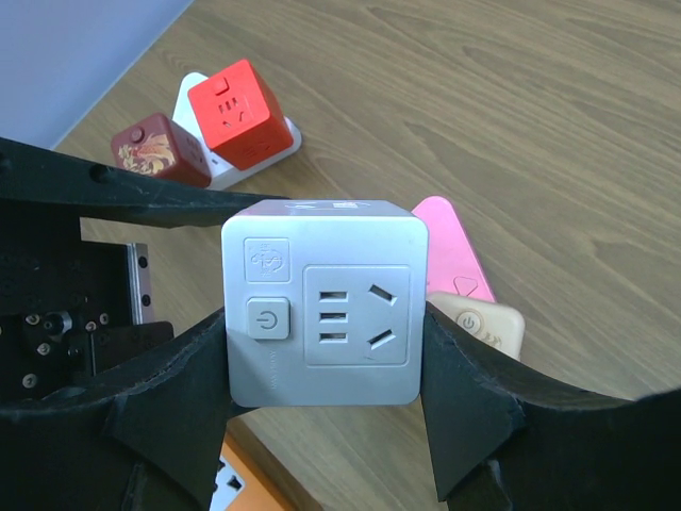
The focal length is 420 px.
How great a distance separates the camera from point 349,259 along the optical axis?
0.118m

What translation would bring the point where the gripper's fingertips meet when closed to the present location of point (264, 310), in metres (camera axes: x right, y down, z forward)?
(-0.017, -0.005, -0.031)

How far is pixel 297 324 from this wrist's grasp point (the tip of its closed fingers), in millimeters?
30

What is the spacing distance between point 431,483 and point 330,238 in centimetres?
24.6

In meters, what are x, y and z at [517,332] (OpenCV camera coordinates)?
(0.092, 0.039, 0.220)

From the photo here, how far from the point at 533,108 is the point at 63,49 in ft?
1.836

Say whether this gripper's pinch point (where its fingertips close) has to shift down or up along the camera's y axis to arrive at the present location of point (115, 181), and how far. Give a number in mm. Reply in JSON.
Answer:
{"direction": "up", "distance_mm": 50}

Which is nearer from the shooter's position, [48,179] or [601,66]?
[48,179]

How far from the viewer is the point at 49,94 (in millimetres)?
543

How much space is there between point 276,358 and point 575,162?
309mm

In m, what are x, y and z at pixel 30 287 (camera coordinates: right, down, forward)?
(-0.117, 0.011, 0.156)

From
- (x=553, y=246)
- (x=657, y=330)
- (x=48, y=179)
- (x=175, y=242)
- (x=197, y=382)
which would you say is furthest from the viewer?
(x=175, y=242)

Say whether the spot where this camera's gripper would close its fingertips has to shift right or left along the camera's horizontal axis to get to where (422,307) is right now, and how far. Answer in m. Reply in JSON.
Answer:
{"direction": "right", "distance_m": 0.029}

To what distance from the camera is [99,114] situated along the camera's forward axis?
0.524 meters

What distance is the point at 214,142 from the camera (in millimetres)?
337

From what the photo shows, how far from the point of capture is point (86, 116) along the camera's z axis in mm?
532

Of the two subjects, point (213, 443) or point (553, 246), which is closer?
point (213, 443)

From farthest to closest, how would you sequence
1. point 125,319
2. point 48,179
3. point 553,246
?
point 553,246
point 125,319
point 48,179

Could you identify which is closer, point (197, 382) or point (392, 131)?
point (197, 382)

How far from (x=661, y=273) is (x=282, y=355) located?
291 mm

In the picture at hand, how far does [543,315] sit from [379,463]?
0.160 m

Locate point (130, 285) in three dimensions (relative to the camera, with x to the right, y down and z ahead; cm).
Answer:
(-10.7, 1.4, 21.2)

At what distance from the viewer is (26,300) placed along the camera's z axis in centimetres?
15.3

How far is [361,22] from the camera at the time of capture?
44.0 centimetres

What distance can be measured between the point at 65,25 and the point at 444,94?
0.473m

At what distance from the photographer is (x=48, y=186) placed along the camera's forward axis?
0.151 m

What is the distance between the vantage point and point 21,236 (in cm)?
15.6
